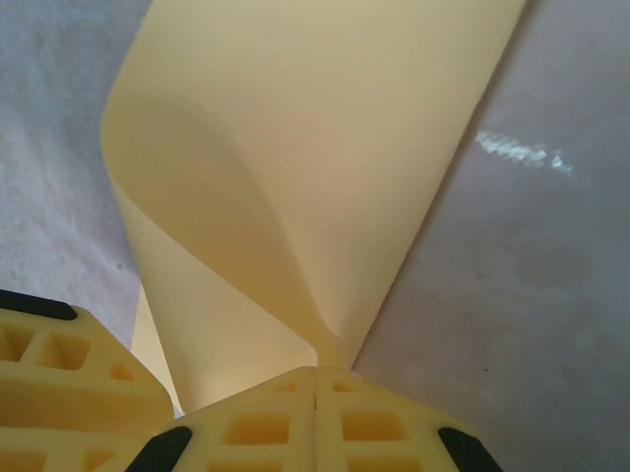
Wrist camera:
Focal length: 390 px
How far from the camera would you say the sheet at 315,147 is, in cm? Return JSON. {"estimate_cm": 9.4}
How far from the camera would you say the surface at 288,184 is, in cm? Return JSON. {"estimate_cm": 10.1}
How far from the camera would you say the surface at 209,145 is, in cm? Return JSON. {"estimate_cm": 11.6}
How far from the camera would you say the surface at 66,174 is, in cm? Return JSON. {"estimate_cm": 18.5}
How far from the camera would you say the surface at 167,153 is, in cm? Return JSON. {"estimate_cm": 12.9}
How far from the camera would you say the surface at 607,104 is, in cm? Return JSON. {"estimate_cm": 6.0}
